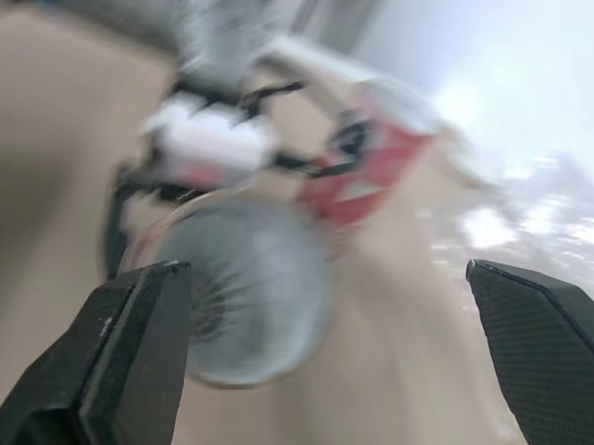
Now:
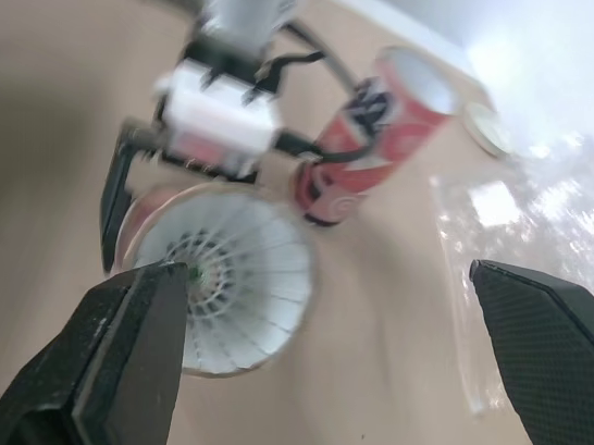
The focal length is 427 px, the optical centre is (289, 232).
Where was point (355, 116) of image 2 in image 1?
[340, 147]
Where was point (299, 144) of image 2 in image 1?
[291, 163]
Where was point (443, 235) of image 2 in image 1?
[440, 263]
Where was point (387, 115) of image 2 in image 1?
[371, 142]
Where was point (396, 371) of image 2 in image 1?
[415, 402]
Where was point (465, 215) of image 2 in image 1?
[459, 241]
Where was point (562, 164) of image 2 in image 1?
[544, 181]
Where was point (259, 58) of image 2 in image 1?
[238, 92]
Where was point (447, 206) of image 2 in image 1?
[440, 234]
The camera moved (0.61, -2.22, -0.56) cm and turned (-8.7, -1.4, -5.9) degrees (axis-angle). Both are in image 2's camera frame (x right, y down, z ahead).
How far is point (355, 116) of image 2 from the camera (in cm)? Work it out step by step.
Same point in image 1: (340, 147)
Lens distortion: small
Without the rotation = (340, 147) rotated by (8.7, 1.4, 5.9) degrees = (365, 83)
Disparity in y = 83 - 116 = -33 px
Pixels from centre = 83 - 232 = -149 px
Depth = (focal length · move down - pixels from centre · move ahead) / disparity = (427 · (-2.22) - (-149) · (-0.56)) / (-33) = (-947.94 - 83.44) / (-33) = -1031.38 / (-33) = 31.3 cm
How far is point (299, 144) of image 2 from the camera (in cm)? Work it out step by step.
Same point in image 1: (291, 163)
Lens distortion: small
Without the rotation = (291, 163) rotated by (8.7, 1.4, 5.9) degrees = (312, 95)
Disparity in y = 95 - 144 = -49 px
Pixels from centre = 95 - 232 = -137 px
Depth = (focal length · move down - pixels from centre · move ahead) / disparity = (427 · (-2.22) - (-137) · (-0.56)) / (-49) = (-947.94 - 76.72) / (-49) = -1024.66 / (-49) = 20.9 cm
